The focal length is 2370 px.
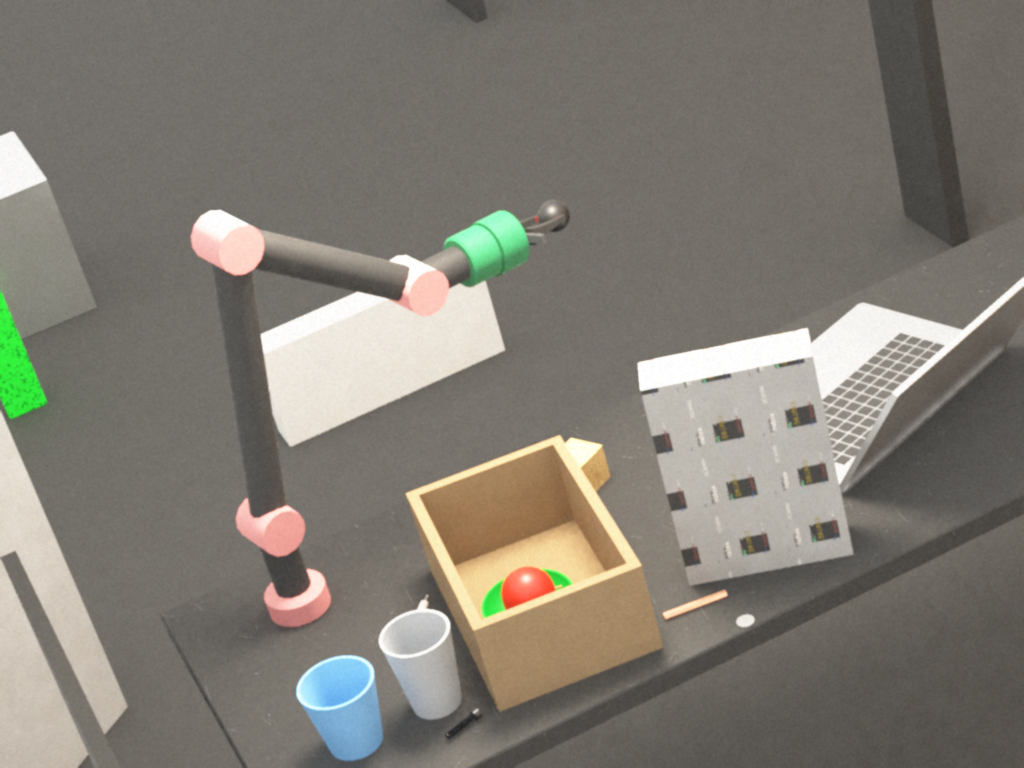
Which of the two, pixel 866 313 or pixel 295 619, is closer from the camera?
pixel 295 619

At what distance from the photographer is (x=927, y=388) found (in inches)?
109.36

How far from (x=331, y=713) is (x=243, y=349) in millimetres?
432

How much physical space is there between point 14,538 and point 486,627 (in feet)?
4.04

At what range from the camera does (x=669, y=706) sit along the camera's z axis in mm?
3555

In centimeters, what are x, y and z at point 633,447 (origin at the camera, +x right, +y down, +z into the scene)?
(15.5, 8.1, 303.2)

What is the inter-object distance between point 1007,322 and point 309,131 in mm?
2892

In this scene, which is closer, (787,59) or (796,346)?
(796,346)

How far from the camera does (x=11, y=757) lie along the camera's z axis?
3628 mm

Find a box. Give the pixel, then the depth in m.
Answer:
(746, 457), 2.670 m

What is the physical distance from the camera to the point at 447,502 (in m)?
2.86

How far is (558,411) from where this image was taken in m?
4.29

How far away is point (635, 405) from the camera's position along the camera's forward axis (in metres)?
3.11

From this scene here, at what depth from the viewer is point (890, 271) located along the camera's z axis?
4.42m

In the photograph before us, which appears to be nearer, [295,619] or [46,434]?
[295,619]

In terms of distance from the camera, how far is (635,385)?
4.30 metres

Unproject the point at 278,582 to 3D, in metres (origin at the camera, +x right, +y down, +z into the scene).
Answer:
(-0.282, 0.240, 2.866)

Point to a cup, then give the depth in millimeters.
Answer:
[343,706], 2596 millimeters

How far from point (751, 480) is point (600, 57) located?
9.591 ft
